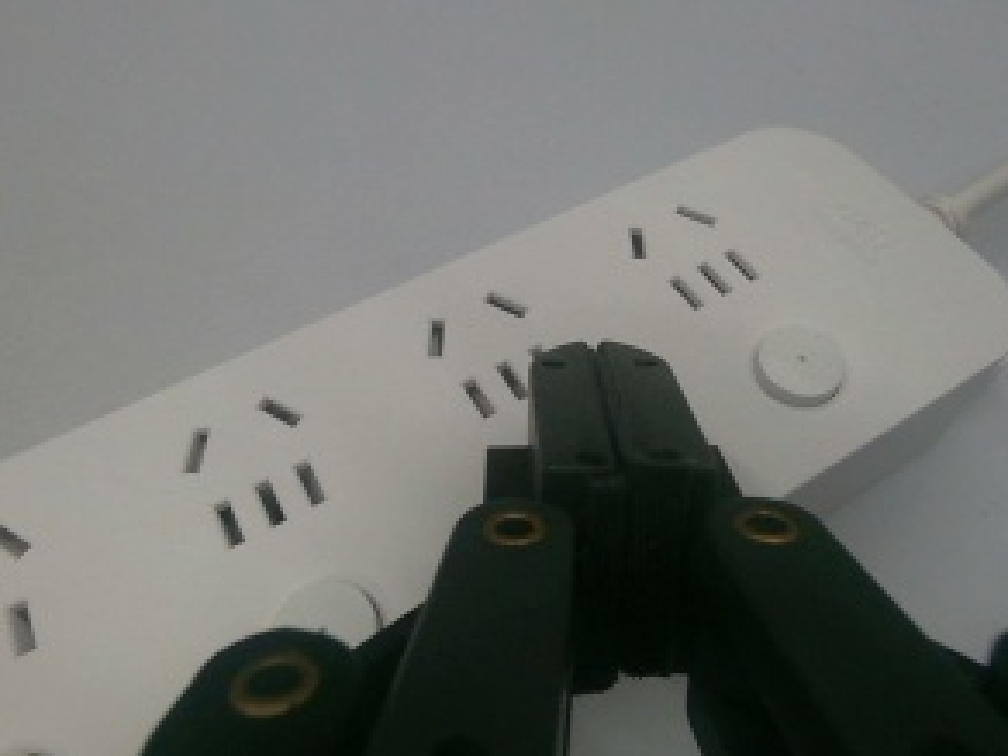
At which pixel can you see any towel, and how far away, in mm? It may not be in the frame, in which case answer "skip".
skip
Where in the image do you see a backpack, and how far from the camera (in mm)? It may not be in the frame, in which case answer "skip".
skip
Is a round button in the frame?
Yes
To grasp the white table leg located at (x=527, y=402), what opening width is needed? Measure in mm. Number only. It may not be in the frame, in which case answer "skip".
skip
